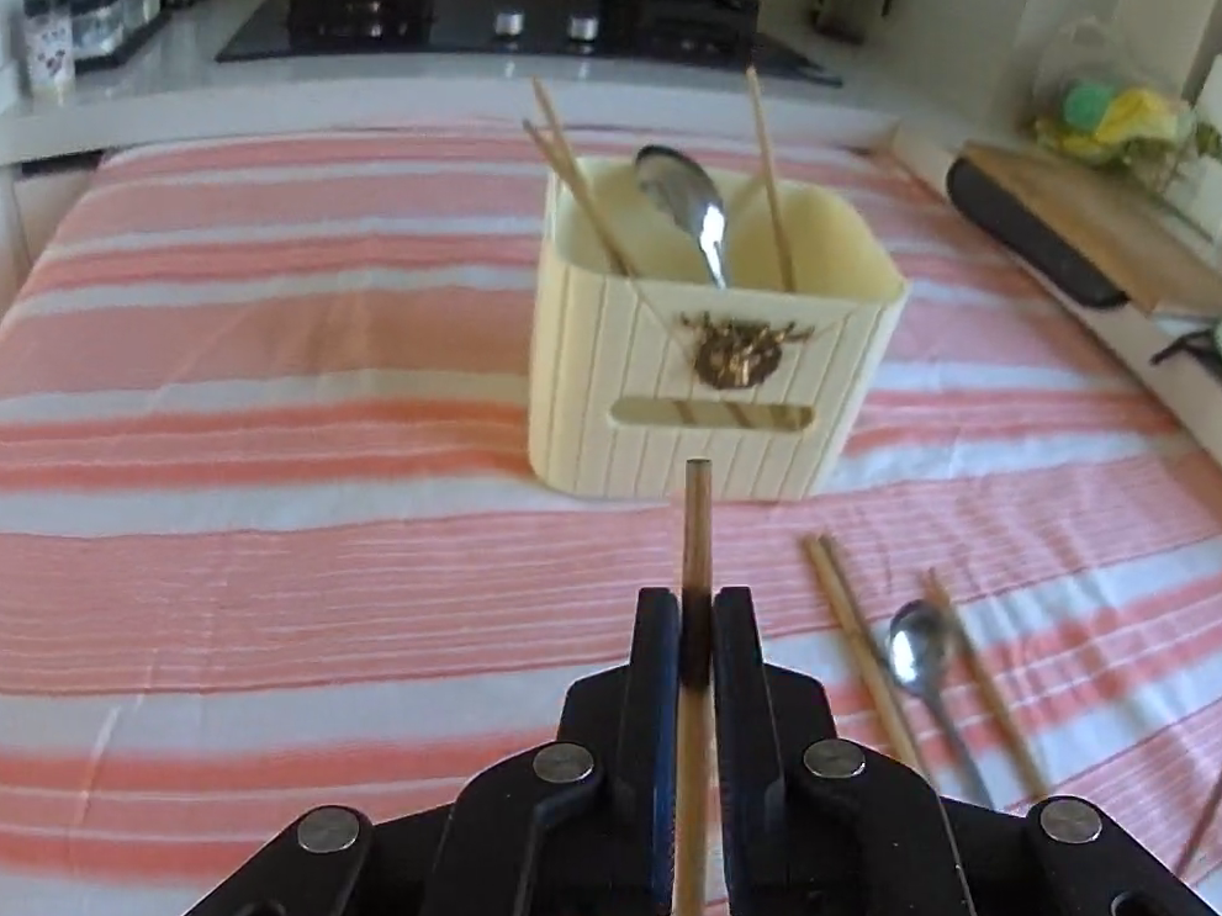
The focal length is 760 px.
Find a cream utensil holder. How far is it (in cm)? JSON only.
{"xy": [655, 371], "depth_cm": 32.2}
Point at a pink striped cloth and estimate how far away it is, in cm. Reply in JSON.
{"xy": [237, 560], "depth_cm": 29.0}
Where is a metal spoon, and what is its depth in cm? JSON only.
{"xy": [676, 181], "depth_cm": 38.7}
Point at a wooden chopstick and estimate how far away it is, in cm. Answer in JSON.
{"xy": [819, 549], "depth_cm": 36.9}
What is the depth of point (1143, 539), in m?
0.42
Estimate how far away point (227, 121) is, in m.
0.58
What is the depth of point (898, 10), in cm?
112.2
